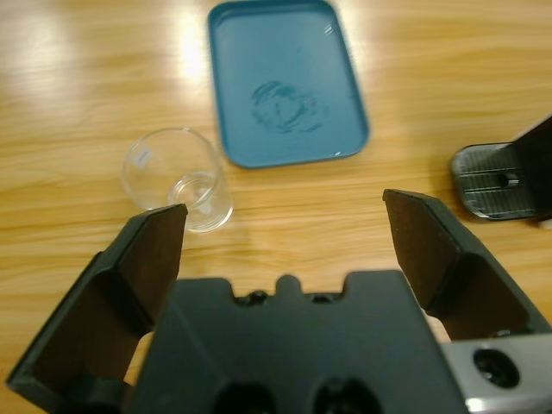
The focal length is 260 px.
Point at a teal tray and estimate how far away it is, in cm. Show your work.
Position in the image: (288, 77)
Edge pixels: (214, 88), (354, 72)
Size in pixels = sqrt((354 - 214)^2 + (88 - 72)^2) = 141 px
True size: about 17.1 cm
Distance = focal length * true size / size in pixels = 260 * 17.1 / 141 = 31.5 cm
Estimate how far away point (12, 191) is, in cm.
27.2
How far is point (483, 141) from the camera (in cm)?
30.3
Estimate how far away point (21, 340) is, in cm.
23.7
